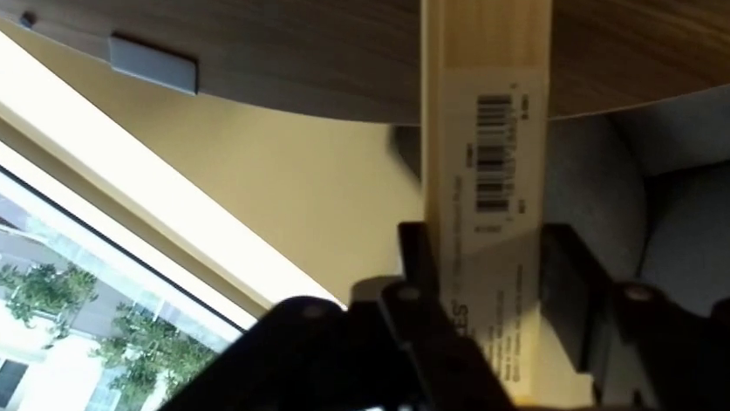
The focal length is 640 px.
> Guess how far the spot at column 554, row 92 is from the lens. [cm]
31.9
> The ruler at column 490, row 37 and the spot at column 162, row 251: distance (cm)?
85.3
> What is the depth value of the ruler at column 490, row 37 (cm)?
14.8
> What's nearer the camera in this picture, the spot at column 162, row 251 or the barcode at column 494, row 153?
barcode at column 494, row 153
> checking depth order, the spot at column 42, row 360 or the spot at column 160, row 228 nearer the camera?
spot at column 160, row 228
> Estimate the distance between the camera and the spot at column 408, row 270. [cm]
14.1
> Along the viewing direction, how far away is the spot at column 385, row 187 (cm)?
106.2
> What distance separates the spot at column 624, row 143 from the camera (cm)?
117.4
